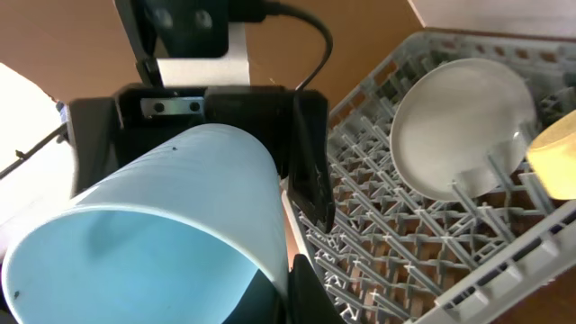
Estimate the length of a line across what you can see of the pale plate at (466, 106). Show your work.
Actual size ≈ 18.7 cm
Edges: (439, 200), (483, 59)
Size in the image = sqrt((483 - 439)^2 + (200 - 59)^2) = 148 px
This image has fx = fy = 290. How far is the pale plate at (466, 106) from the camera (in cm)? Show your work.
Depth = focal length * actual size / size in the image = 290 * 18.7 / 148 = 36.6 cm
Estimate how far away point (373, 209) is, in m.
0.528
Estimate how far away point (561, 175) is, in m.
0.261
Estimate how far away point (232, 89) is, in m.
0.167
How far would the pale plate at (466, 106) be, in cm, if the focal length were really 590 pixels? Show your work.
Depth = focal length * actual size / size in the image = 590 * 18.7 / 148 = 74.5 cm
